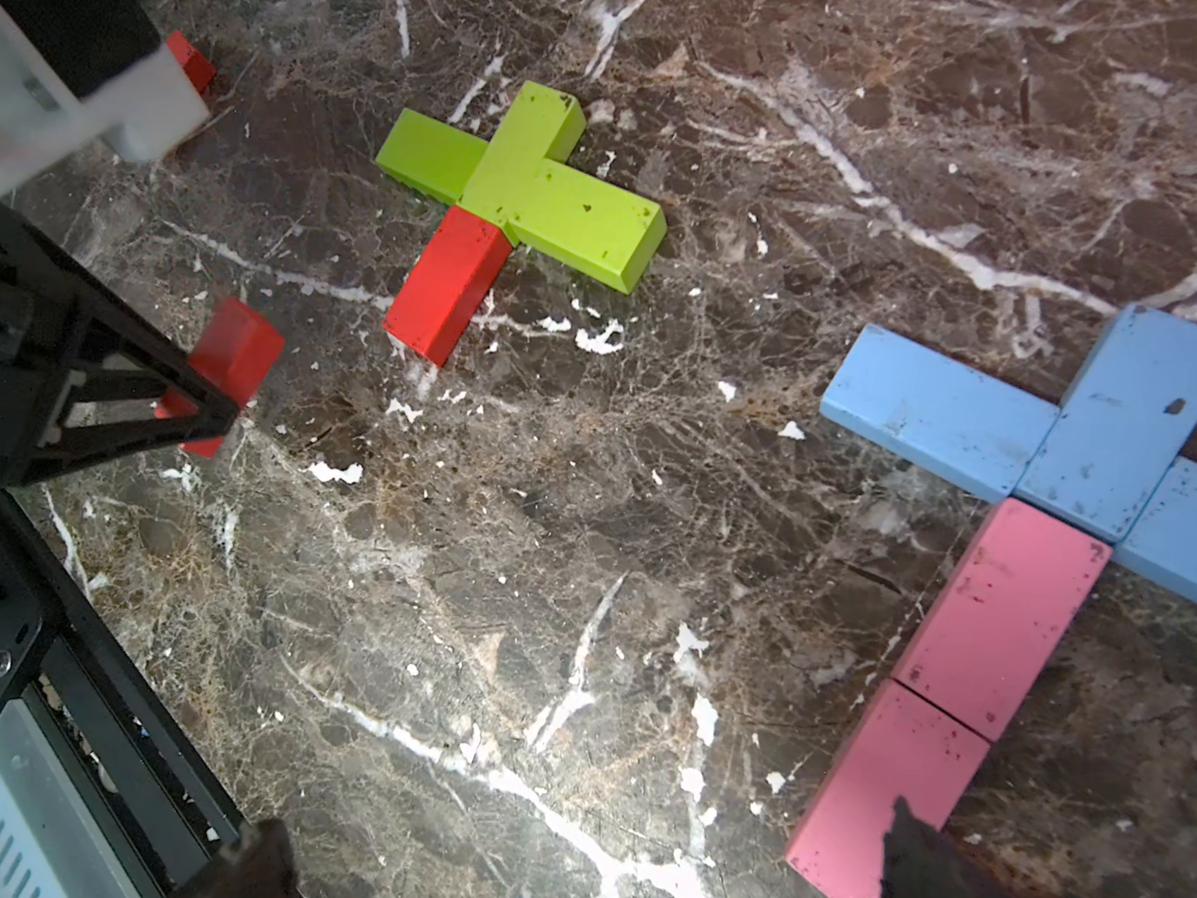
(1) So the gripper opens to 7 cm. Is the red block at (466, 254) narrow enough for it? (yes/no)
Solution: Yes.
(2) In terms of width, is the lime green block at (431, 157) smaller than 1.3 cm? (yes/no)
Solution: No.
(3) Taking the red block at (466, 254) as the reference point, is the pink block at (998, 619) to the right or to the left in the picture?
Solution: Right.
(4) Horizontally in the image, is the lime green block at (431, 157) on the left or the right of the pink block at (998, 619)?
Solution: Left.
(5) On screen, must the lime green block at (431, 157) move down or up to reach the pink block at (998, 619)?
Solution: Down.
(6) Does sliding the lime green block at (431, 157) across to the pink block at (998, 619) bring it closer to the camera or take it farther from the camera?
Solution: Closer.
